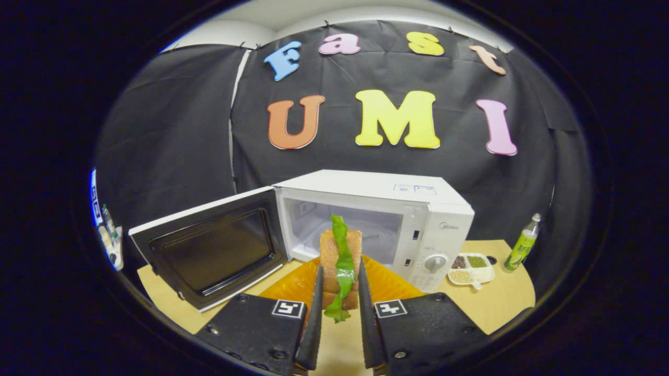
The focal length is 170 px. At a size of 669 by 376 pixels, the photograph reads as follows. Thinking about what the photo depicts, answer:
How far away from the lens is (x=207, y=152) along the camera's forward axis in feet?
2.260

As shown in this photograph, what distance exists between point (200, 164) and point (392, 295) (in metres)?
1.028

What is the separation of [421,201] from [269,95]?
85.6cm

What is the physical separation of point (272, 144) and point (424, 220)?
75.1 cm

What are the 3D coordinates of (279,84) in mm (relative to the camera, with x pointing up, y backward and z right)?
(624, -658, -293)

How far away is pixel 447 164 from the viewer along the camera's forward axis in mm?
577

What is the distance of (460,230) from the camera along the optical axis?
0.221 metres

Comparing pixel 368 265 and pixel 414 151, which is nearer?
pixel 368 265

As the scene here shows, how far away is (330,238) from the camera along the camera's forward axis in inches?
5.13

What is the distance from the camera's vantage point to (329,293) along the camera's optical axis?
10.8cm

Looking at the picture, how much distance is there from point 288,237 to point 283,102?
709 millimetres

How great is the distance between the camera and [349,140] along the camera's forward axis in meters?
0.713

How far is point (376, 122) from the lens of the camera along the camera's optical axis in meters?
0.656

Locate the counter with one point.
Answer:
[502, 303]

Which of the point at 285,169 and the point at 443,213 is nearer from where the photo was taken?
the point at 443,213

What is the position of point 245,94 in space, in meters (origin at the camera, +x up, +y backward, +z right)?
(0.586, -0.650, -0.485)

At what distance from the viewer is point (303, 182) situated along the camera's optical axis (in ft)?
1.390

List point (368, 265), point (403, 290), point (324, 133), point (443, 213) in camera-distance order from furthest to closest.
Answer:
1. point (324, 133)
2. point (443, 213)
3. point (368, 265)
4. point (403, 290)
